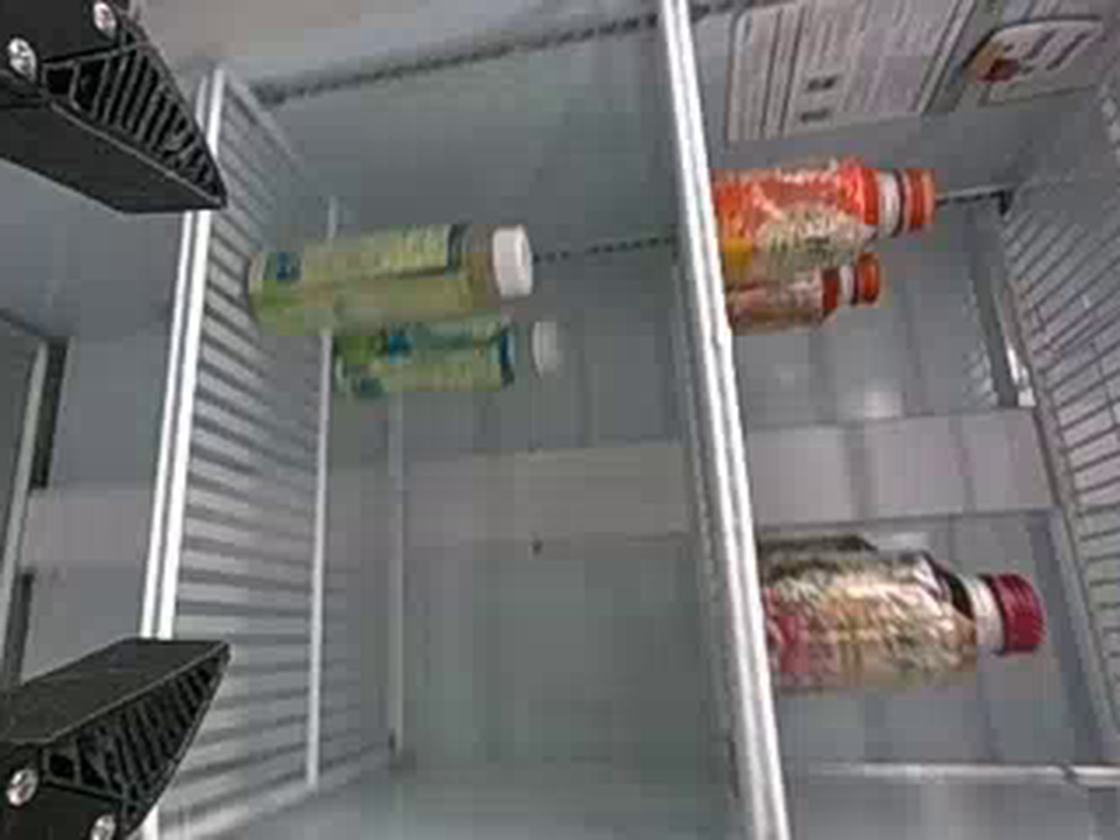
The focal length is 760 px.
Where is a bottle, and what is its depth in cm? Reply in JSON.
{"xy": [411, 274], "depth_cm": 45.7}
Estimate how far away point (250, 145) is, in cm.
51.0
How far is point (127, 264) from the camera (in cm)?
73.7
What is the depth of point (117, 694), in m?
0.132
